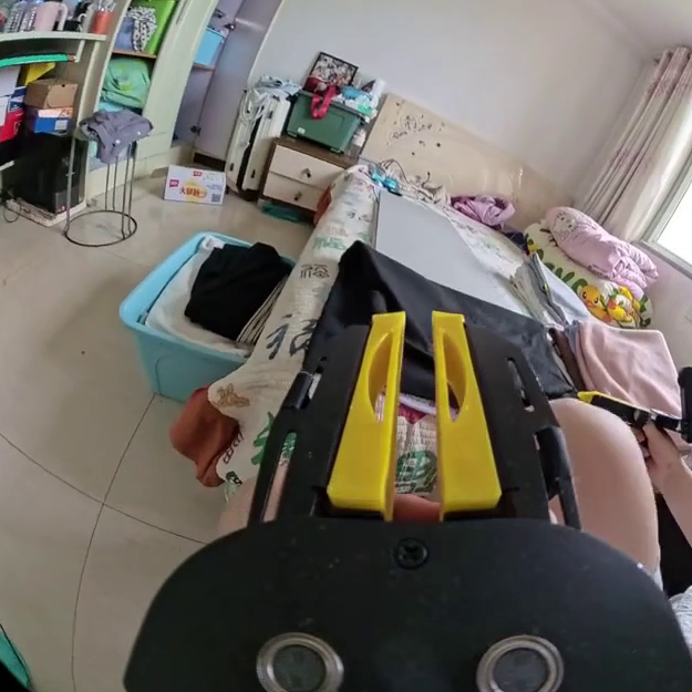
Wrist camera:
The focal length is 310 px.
How far do you reckon pixel <426, 107> is from pixel <290, 120>? I need it in m. Leave out the unit. 1.07
What distance is pixel <290, 120> from the camera at? I need it in m. Leave out the unit. 1.80
I'd like to know which is nearer the camera: pixel <665, 131> or pixel <199, 136>. pixel <665, 131>
Find which of pixel <426, 107> and pixel <164, 346> lies farther from the camera. pixel <426, 107>
Which sits closer to the camera, pixel <258, 187> or pixel <587, 324>, in this frame? pixel <587, 324>
